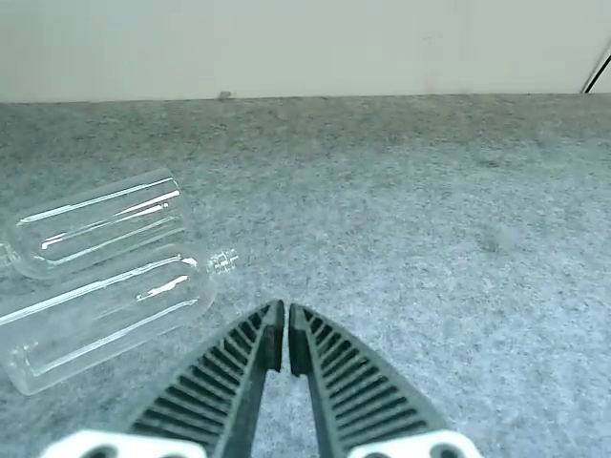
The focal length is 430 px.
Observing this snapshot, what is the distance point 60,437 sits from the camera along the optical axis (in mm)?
184

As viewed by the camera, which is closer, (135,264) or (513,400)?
(513,400)

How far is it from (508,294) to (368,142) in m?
0.177

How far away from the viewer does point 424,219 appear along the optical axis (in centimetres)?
30.1

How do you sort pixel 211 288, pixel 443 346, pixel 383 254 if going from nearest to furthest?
1. pixel 443 346
2. pixel 211 288
3. pixel 383 254

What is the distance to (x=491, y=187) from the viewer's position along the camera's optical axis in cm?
33.3

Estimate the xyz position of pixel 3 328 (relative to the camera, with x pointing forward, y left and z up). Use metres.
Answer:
(0.221, 0.162, -0.051)

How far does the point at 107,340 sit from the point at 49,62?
11.32 inches

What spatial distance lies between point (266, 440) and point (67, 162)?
0.264 metres

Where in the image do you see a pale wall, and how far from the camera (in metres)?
(287, 39), 0.394 metres

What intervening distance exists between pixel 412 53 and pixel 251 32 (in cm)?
15.6

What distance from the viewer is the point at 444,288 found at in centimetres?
25.6

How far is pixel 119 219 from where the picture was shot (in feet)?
0.939

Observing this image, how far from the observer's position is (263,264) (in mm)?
262

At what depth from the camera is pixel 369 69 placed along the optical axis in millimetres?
425

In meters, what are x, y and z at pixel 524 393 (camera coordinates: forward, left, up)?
(0.208, -0.100, -0.079)

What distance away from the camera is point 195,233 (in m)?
0.280

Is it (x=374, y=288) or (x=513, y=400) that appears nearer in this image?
(x=513, y=400)

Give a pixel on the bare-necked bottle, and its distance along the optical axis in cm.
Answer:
(106,305), 23.5 cm
